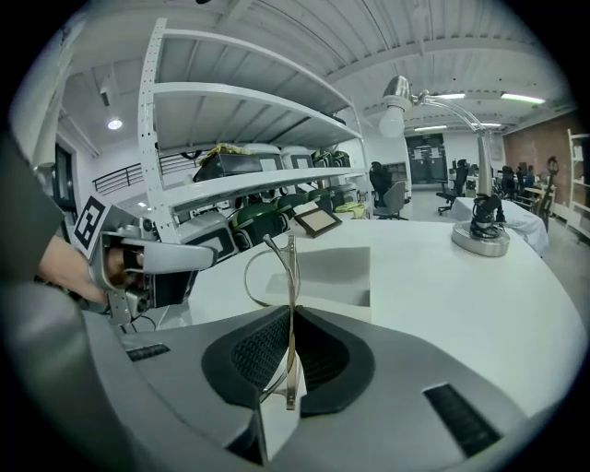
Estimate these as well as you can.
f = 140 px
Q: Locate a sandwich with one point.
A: no sandwich visible
